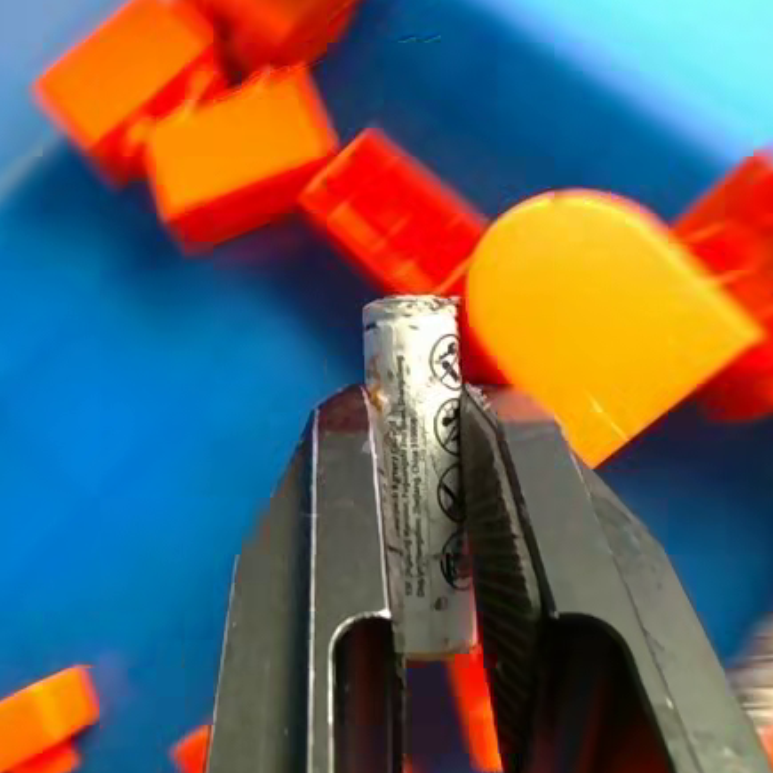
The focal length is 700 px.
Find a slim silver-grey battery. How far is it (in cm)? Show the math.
Position in the image: (411, 345)
Endpoints: (408, 298), (428, 656)
Span in pixels = sqrt((428 - 408)**2 + (656 - 298)**2) = 359 px
Physical span ~ 4.7 cm
Distance = focal length * physical span / span in pixels = 700 * 4.7 / 359 = 9.2 cm
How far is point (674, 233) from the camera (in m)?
0.109
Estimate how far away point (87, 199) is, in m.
0.137
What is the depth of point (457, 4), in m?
0.139
